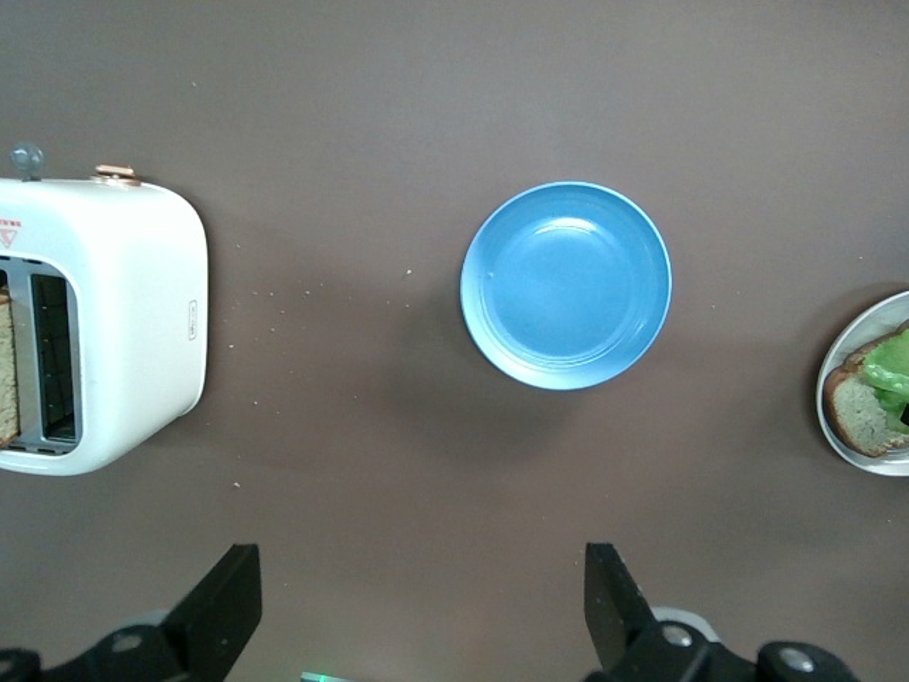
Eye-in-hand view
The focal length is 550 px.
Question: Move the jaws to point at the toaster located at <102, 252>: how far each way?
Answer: left: 24.2 cm, up: 10.9 cm

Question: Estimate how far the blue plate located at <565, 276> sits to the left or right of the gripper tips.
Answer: right: 11.3 cm

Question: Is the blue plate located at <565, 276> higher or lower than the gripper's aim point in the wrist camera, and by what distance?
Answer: up: 9.8 cm

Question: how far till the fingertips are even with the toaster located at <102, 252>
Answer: 23.1 cm

